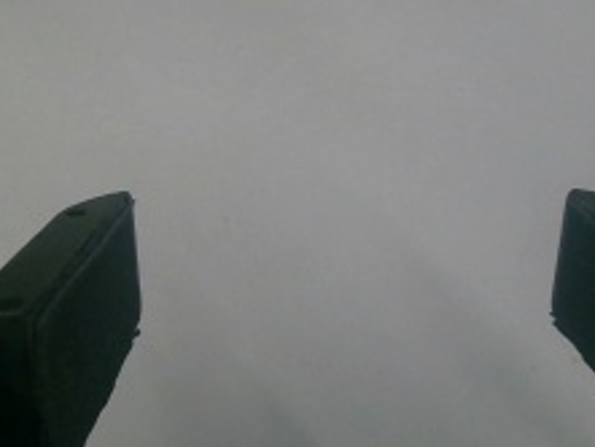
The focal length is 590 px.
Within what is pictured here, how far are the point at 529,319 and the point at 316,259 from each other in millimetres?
66

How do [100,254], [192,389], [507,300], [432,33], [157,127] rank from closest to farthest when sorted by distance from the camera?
[100,254] < [192,389] < [507,300] < [157,127] < [432,33]

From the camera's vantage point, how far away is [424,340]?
16.8 cm

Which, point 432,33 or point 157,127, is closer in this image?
point 157,127

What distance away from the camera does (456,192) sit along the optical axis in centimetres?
20.1

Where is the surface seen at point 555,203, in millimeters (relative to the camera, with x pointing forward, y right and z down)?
(204, 90, -7)

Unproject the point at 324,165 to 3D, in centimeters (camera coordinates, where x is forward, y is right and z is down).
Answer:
(20.0, 0.9, -2.0)

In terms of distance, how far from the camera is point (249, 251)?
17.7cm

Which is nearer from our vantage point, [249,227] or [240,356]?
[240,356]

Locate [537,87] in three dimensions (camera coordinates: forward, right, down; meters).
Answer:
(0.239, 0.099, -0.057)

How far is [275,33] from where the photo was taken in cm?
23.7

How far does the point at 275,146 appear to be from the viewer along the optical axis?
202 mm

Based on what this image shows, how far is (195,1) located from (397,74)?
3.59 inches

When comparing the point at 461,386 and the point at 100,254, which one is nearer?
the point at 100,254

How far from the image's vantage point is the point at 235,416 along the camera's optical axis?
149 mm

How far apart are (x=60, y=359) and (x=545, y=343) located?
0.145 metres

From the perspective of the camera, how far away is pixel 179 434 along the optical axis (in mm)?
145

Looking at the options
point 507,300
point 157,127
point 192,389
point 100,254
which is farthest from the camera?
point 157,127

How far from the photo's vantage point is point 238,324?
163 millimetres

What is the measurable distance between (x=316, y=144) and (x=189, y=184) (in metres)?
0.047

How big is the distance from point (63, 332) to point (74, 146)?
134 millimetres

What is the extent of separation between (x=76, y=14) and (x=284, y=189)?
4.61 inches

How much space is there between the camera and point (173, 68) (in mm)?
217
